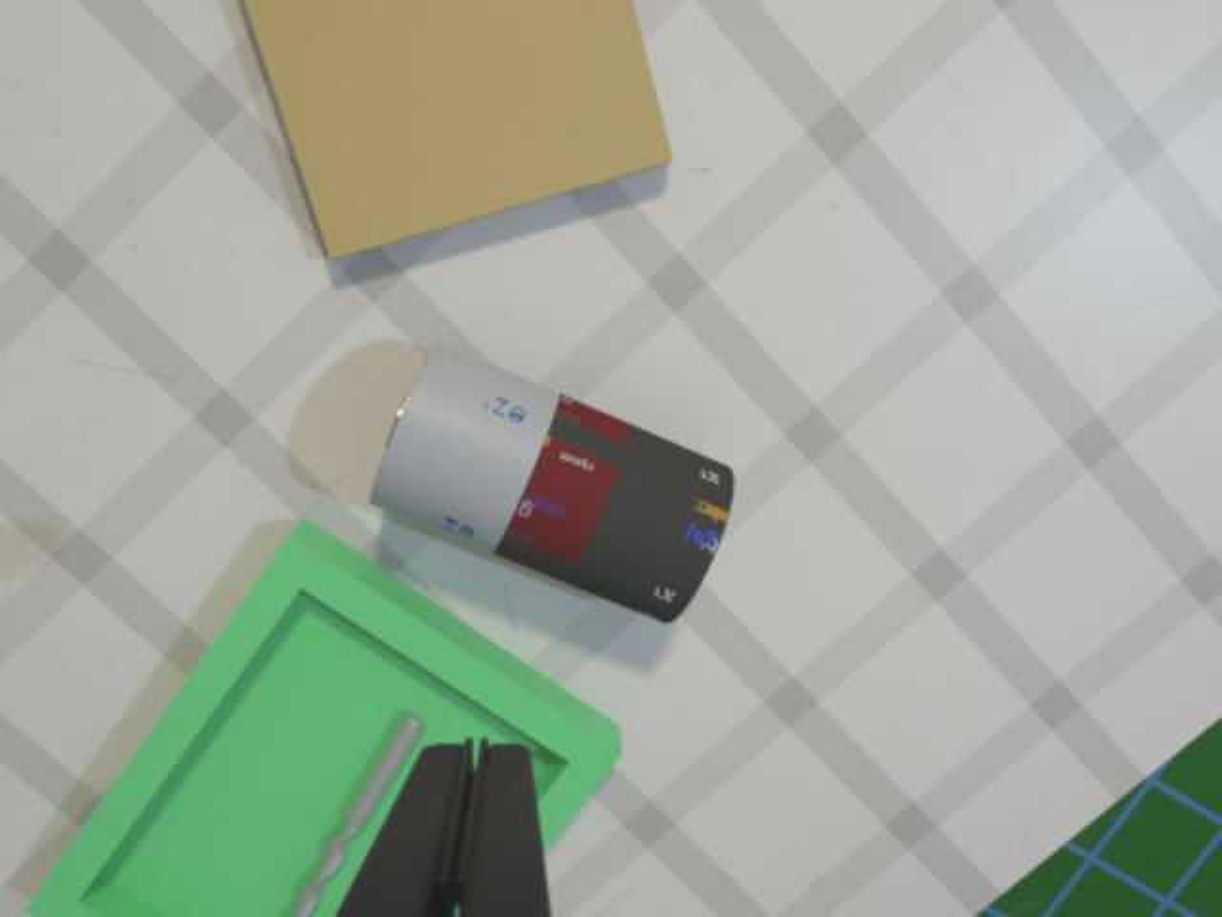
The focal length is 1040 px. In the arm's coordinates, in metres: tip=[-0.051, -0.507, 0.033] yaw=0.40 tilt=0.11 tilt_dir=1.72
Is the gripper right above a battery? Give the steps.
Battery: pixel (554, 486)
Going straight down, the gripper lands at: (514, 515)
Gap right in the image ~ 0.007 m
Gap up in the image ~ 0.006 m
Image right, in the arm's axes = (cos(yaw), sin(yaw)) = (cos(0.40), sin(0.40)) = (0.921, 0.389)
Image up, in the arm's axes = (-sin(yaw), cos(yaw)) = (-0.389, 0.921)
Move = gap right * image right + gap up * image up = 0.007 * (0.921, 0.389) + 0.006 * (-0.389, 0.921) = (0.004, 0.008) m
New position = tip + move = (-0.051, -0.507) + (0.004, 0.008) = (-0.047, -0.499) m
Length of the move = sqrt(0.004**2 + 0.008**2) = 0.009 m
Lined up (within 0.02 m)? 0.009 < 0.02, so yes
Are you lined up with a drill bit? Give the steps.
Drill bit: pixel (361, 809)
Going straight down, the gripper lands at: (514, 515)
Gap right in the image ~ -0.033 m
Gap up in the image ~ -0.071 m
Image right, in the arm's axes = (cos(yaw), sin(yaw)) = (cos(0.40), sin(0.40)) = (0.921, 0.389)
Image up, in the arm's axes = (-sin(yaw), cos(yaw)) = (-0.389, 0.921)
Move = gap right * image right + gap up * image up = -0.033 * (0.921, 0.389) + (-0.071) * (-0.389, 0.921) = (-0.003, -0.078) m
New position = tip + move = (-0.051, -0.507) + (-0.003, -0.078) = (-0.054, -0.585) m
Length of the move = sqrt((-0.003)**2 + (-0.078)**2) = 0.078 m
Lined up (within 0.02 m)? 0.078 >= 0.02, so no
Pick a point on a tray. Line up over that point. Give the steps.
Tray: pixel (310, 744)
Going straight down, the gripper lands at: (514, 515)
Gap right in the image ~ -0.045 m
Gap up in the image ~ -0.058 m
Image right, in the arm's axes = (cos(yaw), sin(yaw)) = (cos(0.40), sin(0.40)) = (0.921, 0.389)
Image up, in the arm's axes = (-sin(yaw), cos(yaw)) = (-0.389, 0.921)
Move = gap right * image right + gap up * image up = -0.045 * (0.921, 0.389) + (-0.058) * (-0.389, 0.921) = (-0.019, -0.071) m
New position = tip + move = (-0.051, -0.507) + (-0.019, -0.071) = (-0.070, -0.578) m
Length of the move = sqrt((-0.019)**2 + (-0.071)**2) = 0.073 m
Lined up before the move (within 0.02 m)? 0.073 >= 0.02, so no
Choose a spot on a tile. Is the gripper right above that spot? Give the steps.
Tile: pixel (455, 106)
Going straight down, the gripper lands at: (514, 515)
Gap right in the image ~ -0.011 m
Gap up in the image ~ 0.072 m
Image right, in the arm's axes = (cos(yaw), sin(yaw)) = (cos(0.40), sin(0.40)) = (0.921, 0.389)
Image up, in the arm's axes = (-sin(yaw), cos(yaw)) = (-0.389, 0.921)
Move = gap right * image right + gap up * image up = -0.011 * (0.921, 0.389) + 0.072 * (-0.389, 0.921) = (-0.038, 0.062) m
New position = tip + move = (-0.051, -0.507) + (-0.038, 0.062) = (-0.089, -0.445) m
Length of the move = sqrt((-0.038)**2 + 0.062**2) = 0.073 m
Lined up (within 0.02 m)? 0.073 >= 0.02, so no
